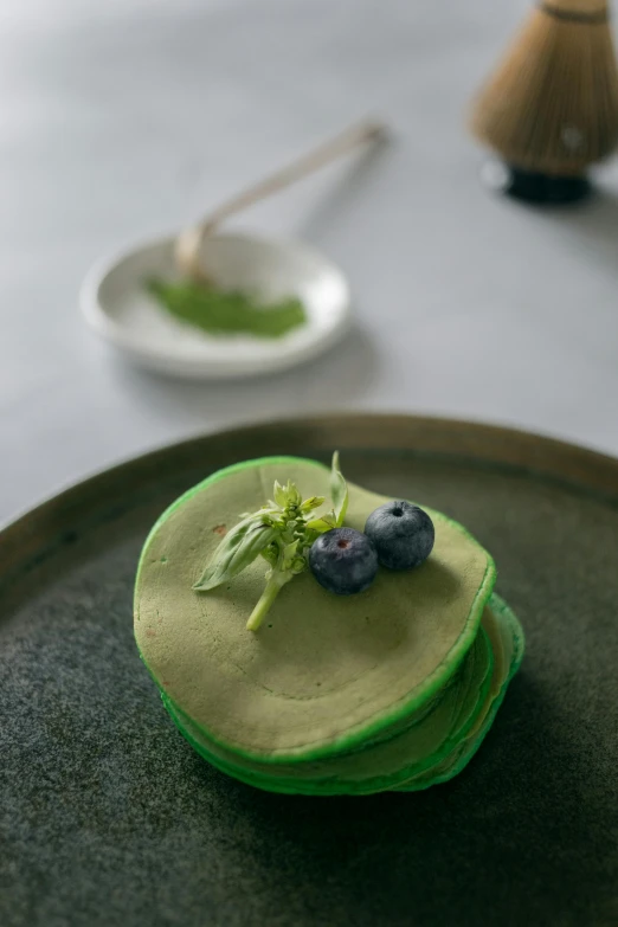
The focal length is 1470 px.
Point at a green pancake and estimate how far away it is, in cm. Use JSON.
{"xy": [302, 636], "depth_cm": 32.6}
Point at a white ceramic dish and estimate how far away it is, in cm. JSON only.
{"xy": [230, 270], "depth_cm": 52.8}
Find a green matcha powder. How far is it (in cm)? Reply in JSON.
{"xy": [227, 309], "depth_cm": 50.0}
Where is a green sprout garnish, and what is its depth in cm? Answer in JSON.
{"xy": [276, 539], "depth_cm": 33.0}
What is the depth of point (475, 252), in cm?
55.9
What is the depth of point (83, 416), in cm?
46.7
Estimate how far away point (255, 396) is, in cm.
47.4
